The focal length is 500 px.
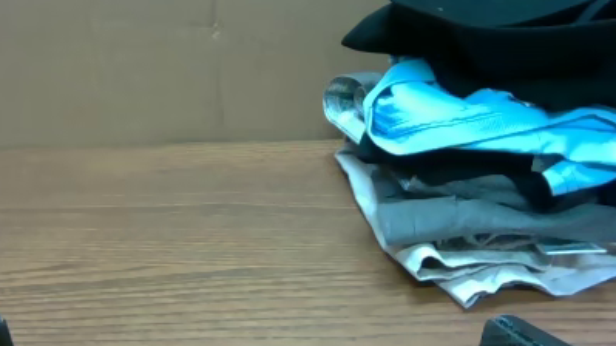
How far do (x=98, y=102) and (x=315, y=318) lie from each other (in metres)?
0.42

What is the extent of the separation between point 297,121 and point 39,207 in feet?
1.04

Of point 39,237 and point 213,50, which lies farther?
point 213,50

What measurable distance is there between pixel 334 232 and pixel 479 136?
0.527ft

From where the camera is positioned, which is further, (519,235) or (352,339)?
(519,235)

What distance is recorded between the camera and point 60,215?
487 mm

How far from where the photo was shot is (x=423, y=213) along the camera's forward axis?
36.8 cm

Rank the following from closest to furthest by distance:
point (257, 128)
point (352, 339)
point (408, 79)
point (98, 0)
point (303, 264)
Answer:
point (352, 339) < point (408, 79) < point (303, 264) < point (98, 0) < point (257, 128)

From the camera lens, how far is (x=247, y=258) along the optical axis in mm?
423

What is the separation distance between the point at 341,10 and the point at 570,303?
1.212ft

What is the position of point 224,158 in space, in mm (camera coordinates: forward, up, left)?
(600, 18, 102)

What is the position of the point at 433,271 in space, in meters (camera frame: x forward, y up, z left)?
(0.373, -0.070, -0.088)

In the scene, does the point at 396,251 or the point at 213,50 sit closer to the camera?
the point at 396,251

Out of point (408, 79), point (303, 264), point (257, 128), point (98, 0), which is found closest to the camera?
point (408, 79)

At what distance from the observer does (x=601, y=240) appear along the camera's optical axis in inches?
15.05

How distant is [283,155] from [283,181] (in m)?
0.06

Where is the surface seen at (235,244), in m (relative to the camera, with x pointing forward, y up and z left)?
(0.441, -0.063, 0.065)

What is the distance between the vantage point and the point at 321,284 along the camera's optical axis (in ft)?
1.29

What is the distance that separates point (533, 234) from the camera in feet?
1.21

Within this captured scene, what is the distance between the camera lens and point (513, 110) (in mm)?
342

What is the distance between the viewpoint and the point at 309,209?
0.49 meters

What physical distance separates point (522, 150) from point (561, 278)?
0.11m

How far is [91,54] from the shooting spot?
0.59m
